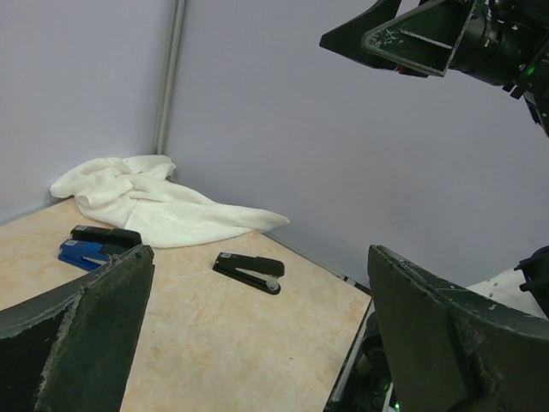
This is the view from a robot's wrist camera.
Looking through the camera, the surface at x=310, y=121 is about 88.5 centimetres away.
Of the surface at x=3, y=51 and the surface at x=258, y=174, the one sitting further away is the surface at x=258, y=174.
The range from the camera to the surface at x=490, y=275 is 83.2 centimetres.
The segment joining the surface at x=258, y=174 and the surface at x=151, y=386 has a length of 59.2 centimetres.
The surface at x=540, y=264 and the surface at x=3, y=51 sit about 88.9 centimetres from each other.
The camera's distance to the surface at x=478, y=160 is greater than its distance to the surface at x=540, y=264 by 27.3 centimetres.
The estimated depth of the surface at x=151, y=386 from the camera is 55.1 centimetres.
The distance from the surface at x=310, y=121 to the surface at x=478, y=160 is 36.6 centimetres.
